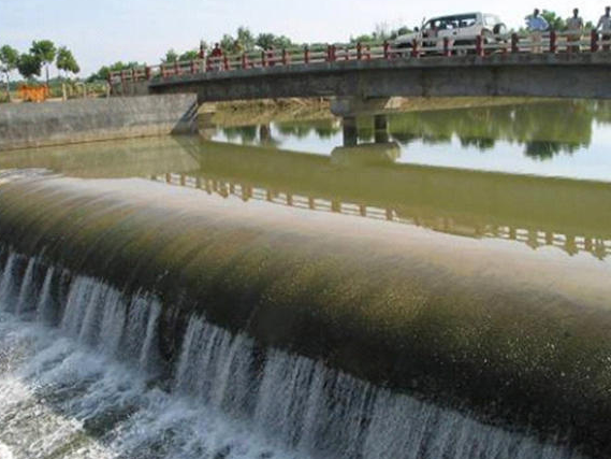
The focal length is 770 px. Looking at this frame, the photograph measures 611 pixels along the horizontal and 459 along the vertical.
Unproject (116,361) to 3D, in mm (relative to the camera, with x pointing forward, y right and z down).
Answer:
(10843, -2671, 1867)

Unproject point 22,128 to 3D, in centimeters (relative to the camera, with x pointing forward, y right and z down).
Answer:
(2822, -1040, -370)

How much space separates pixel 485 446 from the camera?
260 inches

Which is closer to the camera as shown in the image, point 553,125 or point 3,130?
point 3,130

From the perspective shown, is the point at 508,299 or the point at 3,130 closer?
the point at 508,299

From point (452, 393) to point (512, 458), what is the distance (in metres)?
0.83

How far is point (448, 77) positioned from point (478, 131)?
30.3 ft

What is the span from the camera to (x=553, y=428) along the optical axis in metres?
6.26

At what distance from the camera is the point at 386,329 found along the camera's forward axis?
25.8 ft

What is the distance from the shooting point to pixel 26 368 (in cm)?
1130

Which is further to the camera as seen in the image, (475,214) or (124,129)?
(124,129)

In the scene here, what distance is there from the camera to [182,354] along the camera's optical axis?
388 inches

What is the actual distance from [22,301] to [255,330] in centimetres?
617

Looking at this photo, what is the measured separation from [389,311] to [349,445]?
1426mm

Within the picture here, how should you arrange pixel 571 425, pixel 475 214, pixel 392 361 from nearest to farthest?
pixel 571 425
pixel 392 361
pixel 475 214

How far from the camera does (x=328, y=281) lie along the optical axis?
8.93 meters

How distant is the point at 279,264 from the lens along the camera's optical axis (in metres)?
9.59

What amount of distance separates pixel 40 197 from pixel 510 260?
33.8 feet

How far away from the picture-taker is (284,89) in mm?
31358

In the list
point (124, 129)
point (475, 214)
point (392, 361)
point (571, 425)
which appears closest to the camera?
point (571, 425)

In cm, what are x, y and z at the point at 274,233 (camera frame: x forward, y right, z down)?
(1077, -44, 6)

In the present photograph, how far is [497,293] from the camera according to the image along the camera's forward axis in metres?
7.83

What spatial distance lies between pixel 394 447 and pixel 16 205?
11.0 metres
